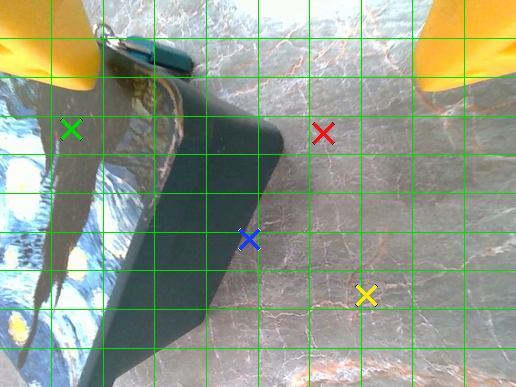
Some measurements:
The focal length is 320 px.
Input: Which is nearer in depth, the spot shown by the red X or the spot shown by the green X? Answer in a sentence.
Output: Measured from the camera, the closer of the spot shown by the red X and the spot shown by the green X is the spot shown by the green X.
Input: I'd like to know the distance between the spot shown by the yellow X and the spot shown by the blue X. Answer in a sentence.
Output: From the spot shown by the yellow X to the spot shown by the blue X it is 6.0 centimeters.
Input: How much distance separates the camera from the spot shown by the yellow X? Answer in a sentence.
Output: The depth of the spot shown by the yellow X is 13.5 centimeters.
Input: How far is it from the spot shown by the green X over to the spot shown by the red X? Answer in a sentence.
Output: A straight line from the spot shown by the green X to the spot shown by the red X would be 9.8 centimeters long.
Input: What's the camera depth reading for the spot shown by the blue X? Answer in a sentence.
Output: The depth of the spot shown by the blue X is 16.1 centimeters.
